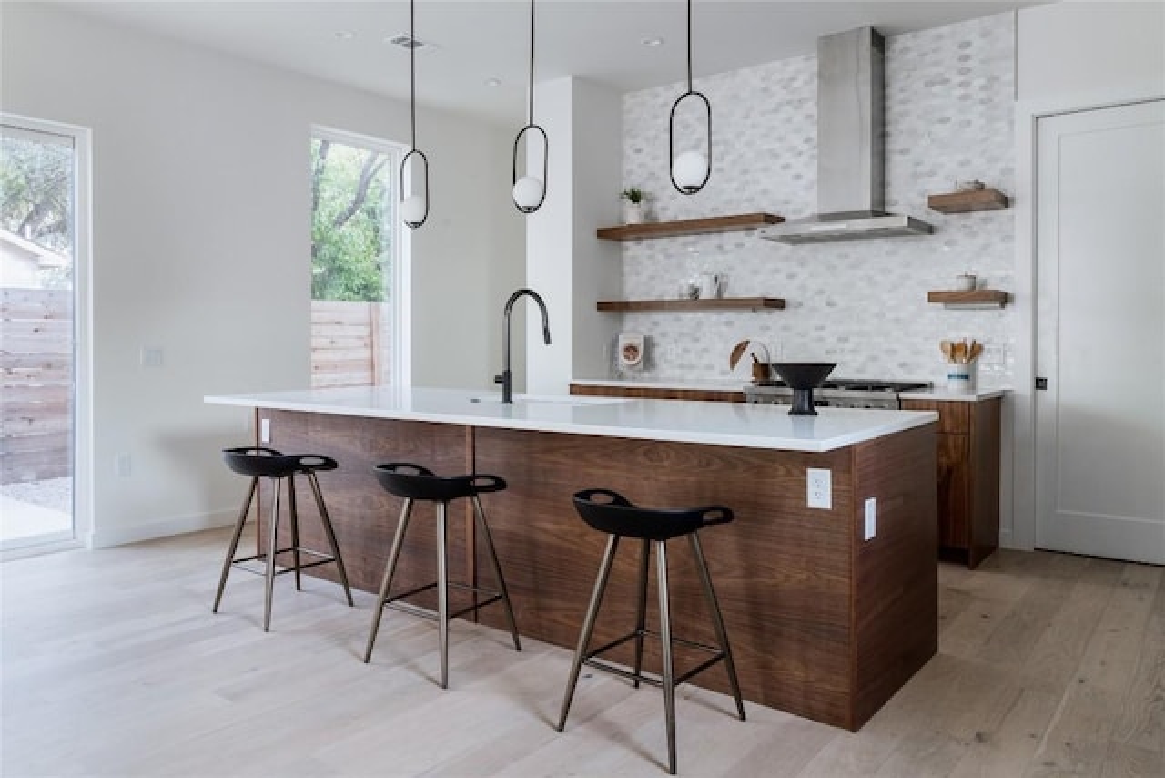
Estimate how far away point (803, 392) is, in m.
2.938
